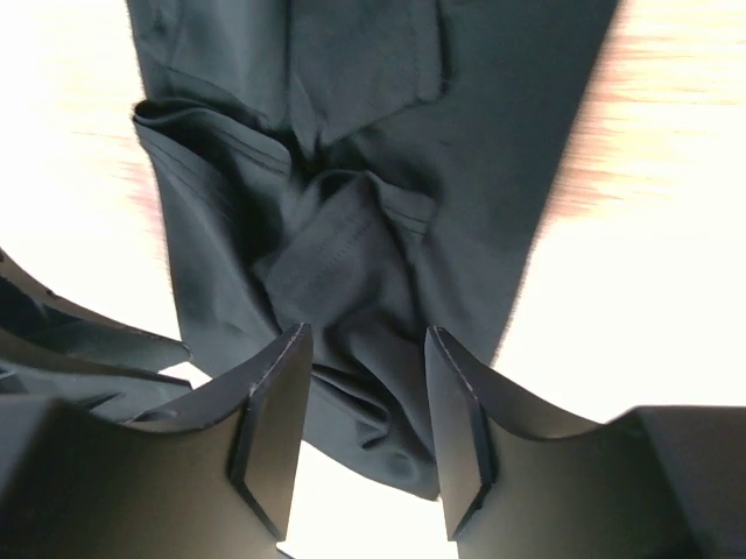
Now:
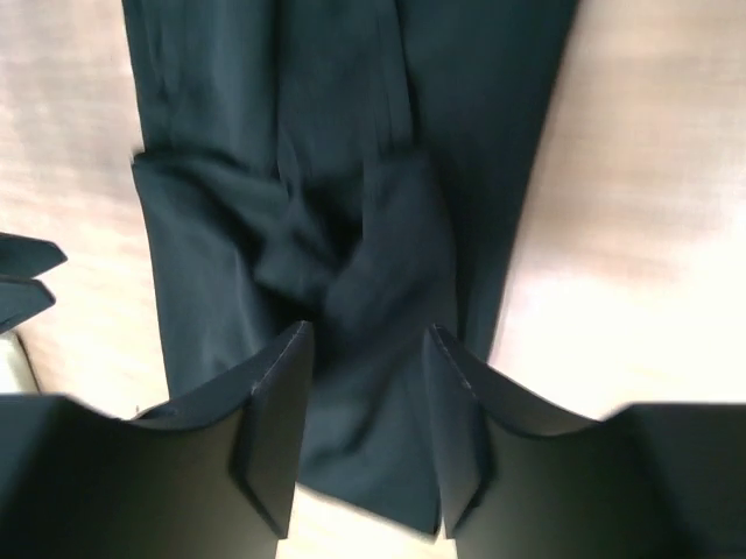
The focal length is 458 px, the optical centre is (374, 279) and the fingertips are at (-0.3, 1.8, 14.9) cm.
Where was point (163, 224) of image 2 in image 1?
[170, 181]
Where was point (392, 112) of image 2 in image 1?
[419, 54]
